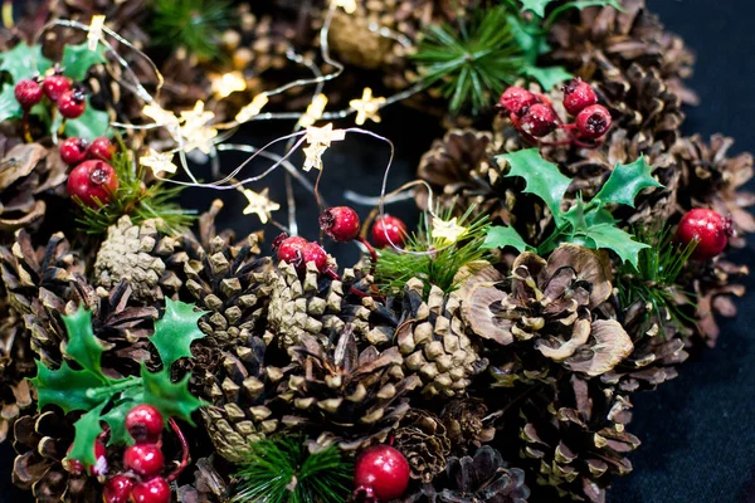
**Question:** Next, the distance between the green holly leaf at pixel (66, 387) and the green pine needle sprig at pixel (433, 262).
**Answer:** About 4.9 in.

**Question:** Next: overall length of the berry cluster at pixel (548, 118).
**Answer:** It measures roughly 1.5 in.

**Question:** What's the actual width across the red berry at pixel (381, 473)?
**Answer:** 0.6 in wide.

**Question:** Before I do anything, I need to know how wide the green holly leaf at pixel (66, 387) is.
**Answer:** It's about 0.6 in across.

